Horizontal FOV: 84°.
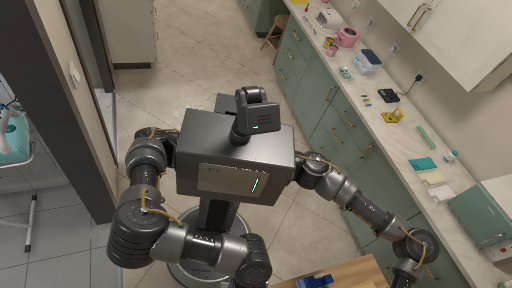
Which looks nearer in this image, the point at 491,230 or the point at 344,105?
the point at 491,230

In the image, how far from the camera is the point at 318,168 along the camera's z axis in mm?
893

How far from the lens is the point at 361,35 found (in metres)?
2.501

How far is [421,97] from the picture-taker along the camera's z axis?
202.7cm

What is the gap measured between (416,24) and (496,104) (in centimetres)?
64.9

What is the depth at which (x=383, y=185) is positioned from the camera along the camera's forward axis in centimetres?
182.4

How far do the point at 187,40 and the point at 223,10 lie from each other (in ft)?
2.985

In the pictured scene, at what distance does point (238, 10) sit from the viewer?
3.955m

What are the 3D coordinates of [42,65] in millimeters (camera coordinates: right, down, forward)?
(-686, -252, 908)

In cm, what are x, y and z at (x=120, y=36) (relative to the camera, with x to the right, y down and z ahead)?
(-121.5, -96.4, 253.4)

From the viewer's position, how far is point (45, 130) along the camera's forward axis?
44.23 inches

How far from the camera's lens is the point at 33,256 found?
171.8 centimetres

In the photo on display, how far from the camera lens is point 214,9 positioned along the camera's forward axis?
3.840m

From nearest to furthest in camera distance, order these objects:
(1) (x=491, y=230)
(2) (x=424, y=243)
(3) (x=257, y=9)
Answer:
(2) (x=424, y=243)
(1) (x=491, y=230)
(3) (x=257, y=9)

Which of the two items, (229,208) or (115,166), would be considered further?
(115,166)

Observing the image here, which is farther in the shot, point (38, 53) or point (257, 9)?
point (257, 9)

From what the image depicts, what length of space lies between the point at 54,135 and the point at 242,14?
3.330m

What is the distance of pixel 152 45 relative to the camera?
269.7 cm

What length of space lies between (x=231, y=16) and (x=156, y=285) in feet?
10.945

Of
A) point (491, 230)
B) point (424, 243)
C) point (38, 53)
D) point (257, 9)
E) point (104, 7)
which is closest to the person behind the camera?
point (424, 243)

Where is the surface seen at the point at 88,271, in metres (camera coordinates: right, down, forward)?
(-1.026, 0.781, 1.731)

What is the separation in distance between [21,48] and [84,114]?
1.730 feet

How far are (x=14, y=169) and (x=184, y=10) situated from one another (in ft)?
9.061
